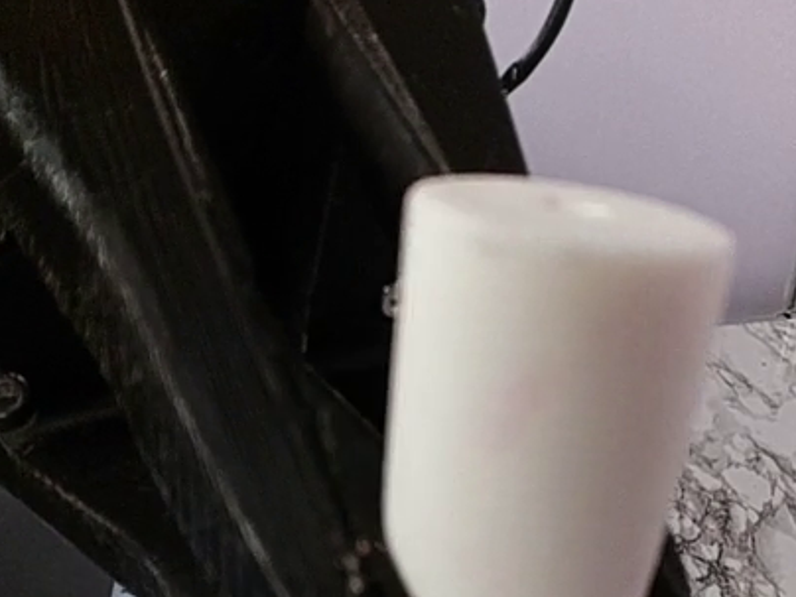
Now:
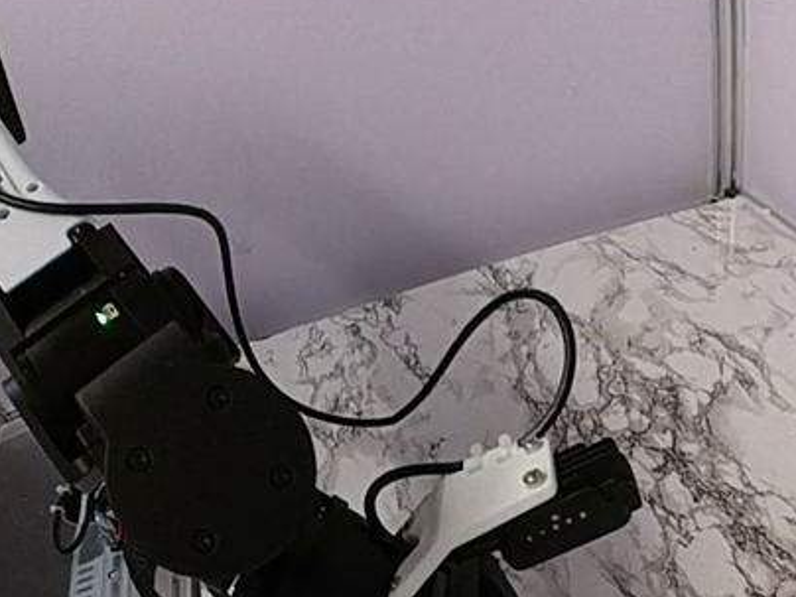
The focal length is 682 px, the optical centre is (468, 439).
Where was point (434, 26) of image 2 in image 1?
[557, 103]
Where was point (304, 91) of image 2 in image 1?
hidden
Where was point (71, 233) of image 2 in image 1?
moved
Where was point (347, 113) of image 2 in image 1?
hidden
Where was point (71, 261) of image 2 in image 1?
moved
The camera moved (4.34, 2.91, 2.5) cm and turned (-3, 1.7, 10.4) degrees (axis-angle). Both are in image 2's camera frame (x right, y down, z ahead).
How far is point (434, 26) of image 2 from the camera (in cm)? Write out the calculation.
In image 1: (557, 103)
Lens distortion: too large to triangulate
Depth by eye: about 63.3 cm
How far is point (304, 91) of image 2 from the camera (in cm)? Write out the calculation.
In image 1: hidden, so can't triangulate
Depth by eye: about 63.7 cm
